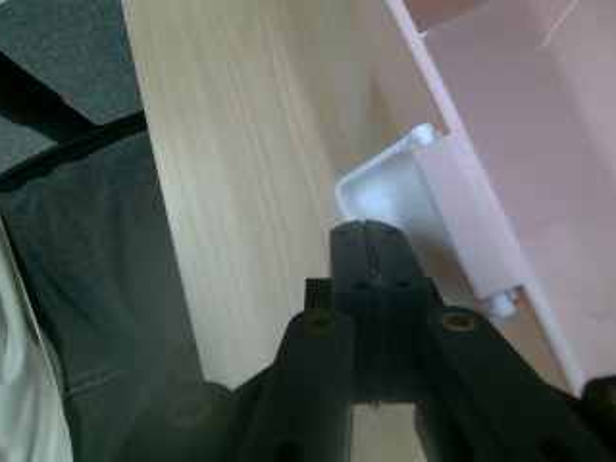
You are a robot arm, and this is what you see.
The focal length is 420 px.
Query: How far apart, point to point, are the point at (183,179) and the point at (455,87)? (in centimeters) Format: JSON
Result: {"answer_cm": 15.4}
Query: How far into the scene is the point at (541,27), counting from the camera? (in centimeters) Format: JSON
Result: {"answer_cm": 19.5}
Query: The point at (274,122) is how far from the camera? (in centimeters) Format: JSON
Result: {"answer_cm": 23.0}
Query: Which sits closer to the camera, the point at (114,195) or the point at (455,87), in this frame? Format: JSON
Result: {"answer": "point at (455,87)"}
